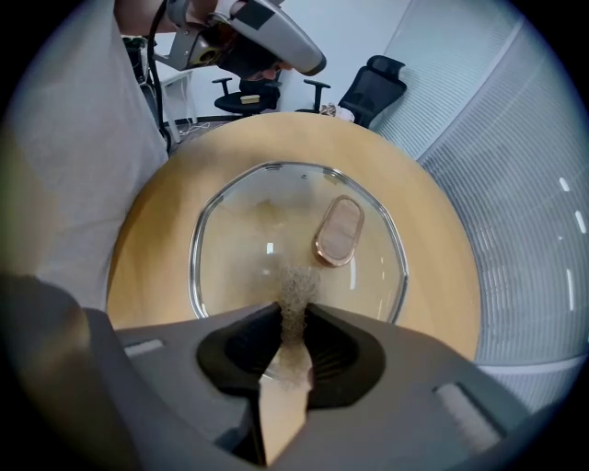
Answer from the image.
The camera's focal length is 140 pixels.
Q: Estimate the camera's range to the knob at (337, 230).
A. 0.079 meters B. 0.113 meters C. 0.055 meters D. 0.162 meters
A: B
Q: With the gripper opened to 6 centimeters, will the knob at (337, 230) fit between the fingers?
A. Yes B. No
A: A
